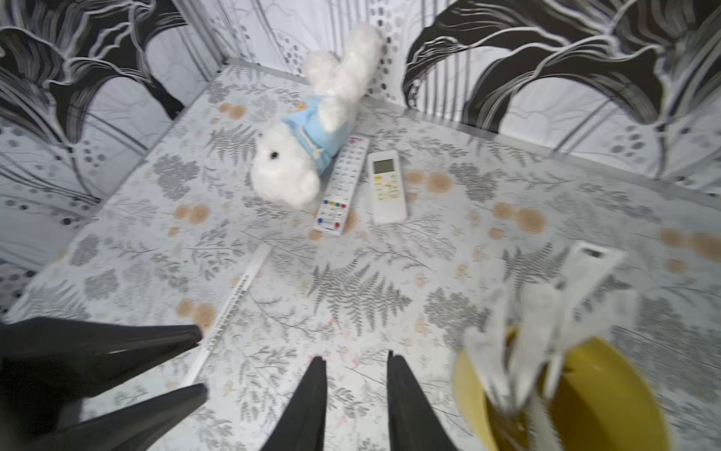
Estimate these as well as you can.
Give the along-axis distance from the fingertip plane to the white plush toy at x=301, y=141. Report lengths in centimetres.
34.0
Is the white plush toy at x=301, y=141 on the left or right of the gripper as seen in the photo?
left
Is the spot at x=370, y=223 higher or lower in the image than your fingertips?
higher
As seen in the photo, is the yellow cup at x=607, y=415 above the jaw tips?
no
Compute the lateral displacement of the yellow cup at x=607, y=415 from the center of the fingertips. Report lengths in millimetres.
205 right
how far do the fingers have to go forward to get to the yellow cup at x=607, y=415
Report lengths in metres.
0.060
